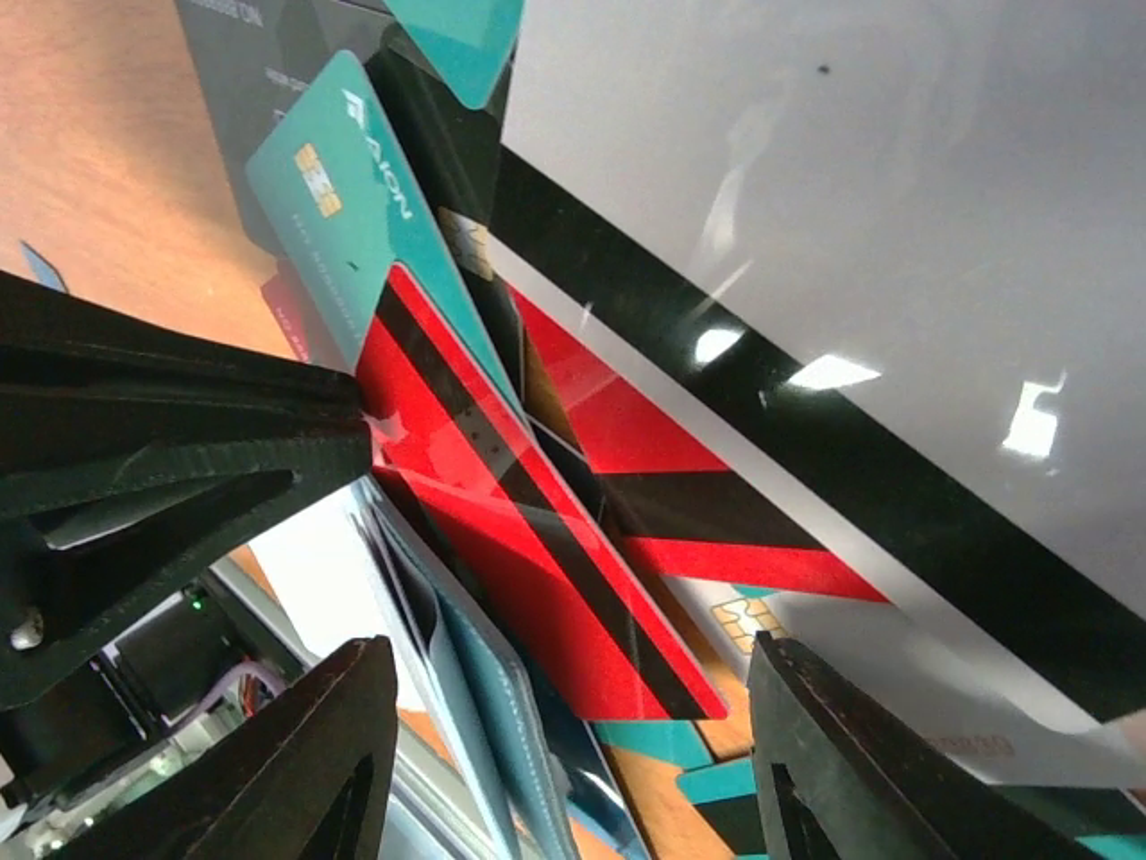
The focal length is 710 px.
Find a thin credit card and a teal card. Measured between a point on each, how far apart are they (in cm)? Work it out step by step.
Thin credit card: pixel (555, 577), depth ≈ 12.2 cm
Teal card: pixel (332, 178), depth ≈ 11.0 cm
Difference across the image ≈ 7.4 cm
Depth difference = 12.2 − 11.0 = 1.2 cm
Total distance = √(difference across the image² + depth difference²) = √(7.4² + 1.2²) = 7.5 cm
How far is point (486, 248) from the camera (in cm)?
9.8
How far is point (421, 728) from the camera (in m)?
0.286
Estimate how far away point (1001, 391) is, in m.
0.058
